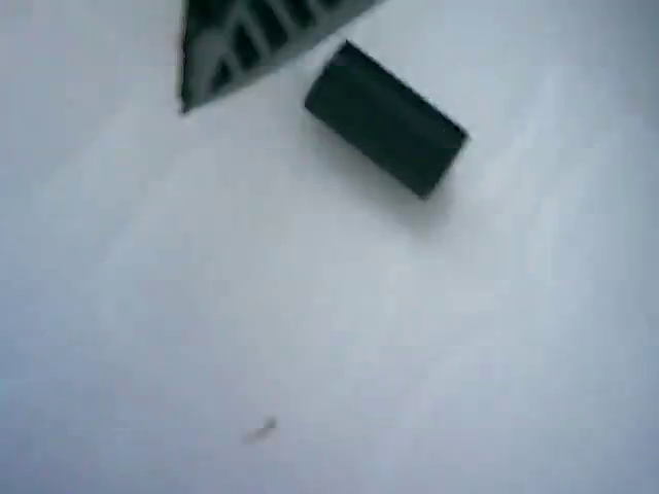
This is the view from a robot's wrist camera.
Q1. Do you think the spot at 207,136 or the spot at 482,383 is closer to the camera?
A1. spot at 207,136

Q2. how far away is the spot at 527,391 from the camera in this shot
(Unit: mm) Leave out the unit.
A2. 248

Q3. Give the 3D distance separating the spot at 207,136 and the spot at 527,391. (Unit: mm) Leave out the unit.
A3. 208

